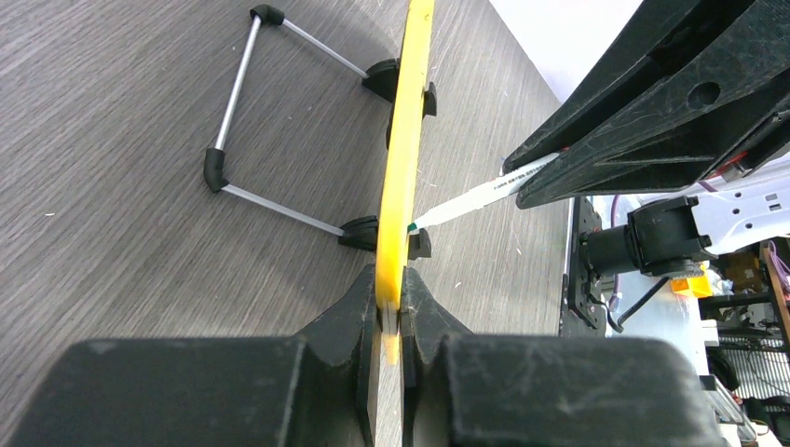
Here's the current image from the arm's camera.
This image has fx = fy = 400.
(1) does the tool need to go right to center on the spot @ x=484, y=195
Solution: Yep
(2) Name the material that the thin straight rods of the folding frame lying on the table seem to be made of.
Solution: Silvery metal
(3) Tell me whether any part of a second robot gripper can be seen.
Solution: Yes, another black gripper reaches in from the upper right.
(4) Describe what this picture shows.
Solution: A black gripper holds a long yellow strip upright over a grey wood-grain table while another gripper brings a slim white item with a green tip up to it, with a folding metal-and-black frame lying behind.
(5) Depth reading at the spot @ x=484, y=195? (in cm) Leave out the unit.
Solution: 18.4
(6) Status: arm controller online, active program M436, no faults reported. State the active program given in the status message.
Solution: The active program is M436.
